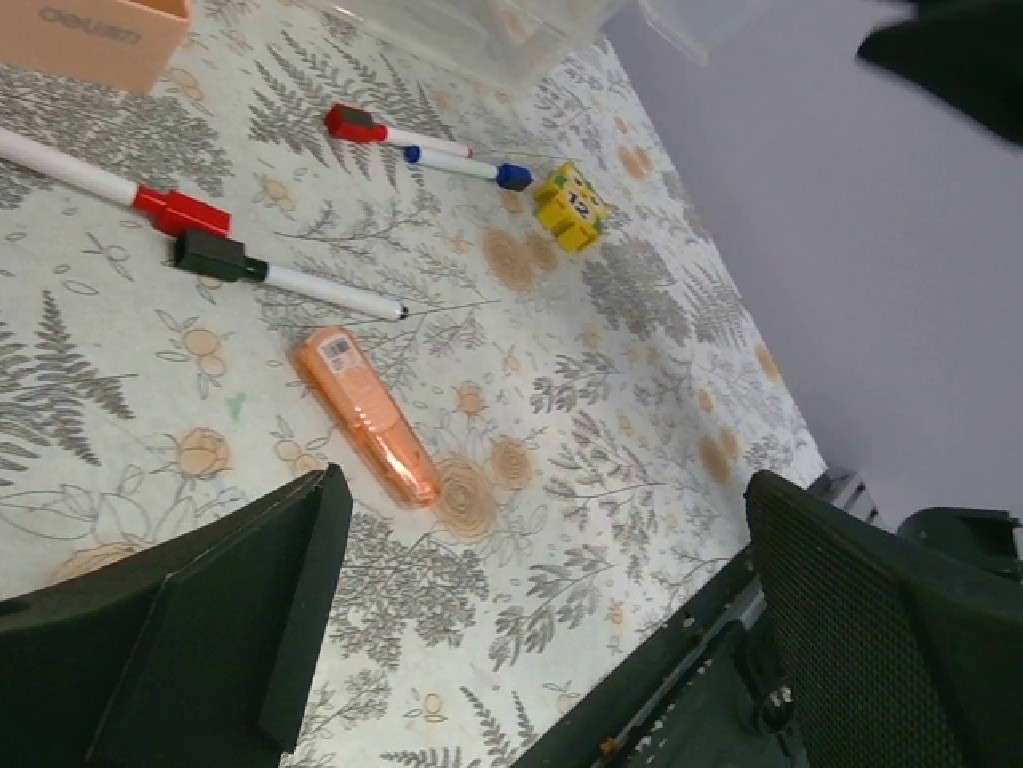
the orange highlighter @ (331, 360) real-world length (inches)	3
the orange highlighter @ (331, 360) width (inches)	1
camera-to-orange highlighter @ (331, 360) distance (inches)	11
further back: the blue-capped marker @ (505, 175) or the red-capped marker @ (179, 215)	blue-capped marker
